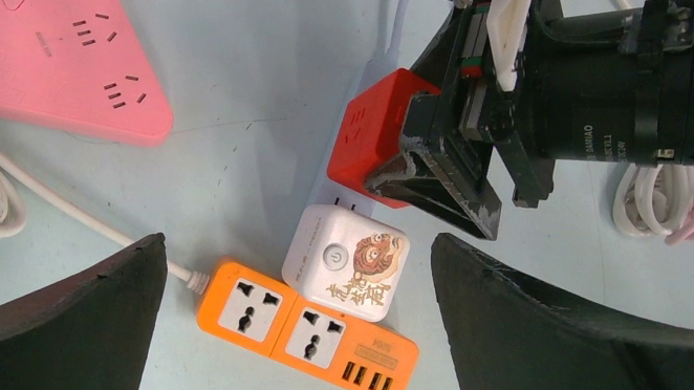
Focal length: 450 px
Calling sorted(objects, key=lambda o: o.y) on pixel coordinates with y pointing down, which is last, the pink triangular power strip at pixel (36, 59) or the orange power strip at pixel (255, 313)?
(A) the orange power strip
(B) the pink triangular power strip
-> A
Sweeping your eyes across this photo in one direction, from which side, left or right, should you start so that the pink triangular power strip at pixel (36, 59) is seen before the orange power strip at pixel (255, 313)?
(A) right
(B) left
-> B
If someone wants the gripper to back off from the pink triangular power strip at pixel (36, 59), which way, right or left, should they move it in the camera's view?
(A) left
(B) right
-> B
